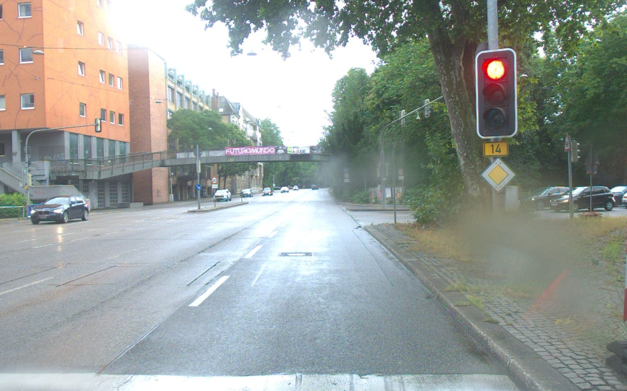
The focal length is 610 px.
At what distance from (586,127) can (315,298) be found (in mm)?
58277

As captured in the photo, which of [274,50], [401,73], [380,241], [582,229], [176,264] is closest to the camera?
[176,264]

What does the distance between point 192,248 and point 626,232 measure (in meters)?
12.4

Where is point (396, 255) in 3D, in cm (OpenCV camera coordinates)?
(186, 130, 1385)

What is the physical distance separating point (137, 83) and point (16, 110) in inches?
917

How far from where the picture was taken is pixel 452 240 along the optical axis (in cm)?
1522

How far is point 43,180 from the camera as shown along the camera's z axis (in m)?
55.5

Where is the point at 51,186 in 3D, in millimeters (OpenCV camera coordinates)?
(-22287, -715, 52509)

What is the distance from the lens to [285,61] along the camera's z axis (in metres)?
25.7

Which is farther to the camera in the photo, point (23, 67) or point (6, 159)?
point (6, 159)

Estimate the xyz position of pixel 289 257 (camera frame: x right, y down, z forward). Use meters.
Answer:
(-0.54, 1.32, 13.65)

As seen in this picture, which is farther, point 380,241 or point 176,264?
point 380,241

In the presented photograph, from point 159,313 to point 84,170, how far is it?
2238 inches

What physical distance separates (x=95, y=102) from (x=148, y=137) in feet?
44.9

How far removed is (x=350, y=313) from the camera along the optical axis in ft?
25.2

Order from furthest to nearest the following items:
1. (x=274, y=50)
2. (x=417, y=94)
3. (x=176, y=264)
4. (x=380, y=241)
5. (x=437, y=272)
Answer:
(x=417, y=94), (x=274, y=50), (x=380, y=241), (x=176, y=264), (x=437, y=272)

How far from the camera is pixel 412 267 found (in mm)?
11510

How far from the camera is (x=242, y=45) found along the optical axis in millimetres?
17959

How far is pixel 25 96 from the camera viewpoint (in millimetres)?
55818

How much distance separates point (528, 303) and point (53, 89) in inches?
2239

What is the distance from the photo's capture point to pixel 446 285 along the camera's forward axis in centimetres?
907

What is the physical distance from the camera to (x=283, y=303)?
8.31m

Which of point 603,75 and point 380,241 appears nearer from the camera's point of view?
point 380,241
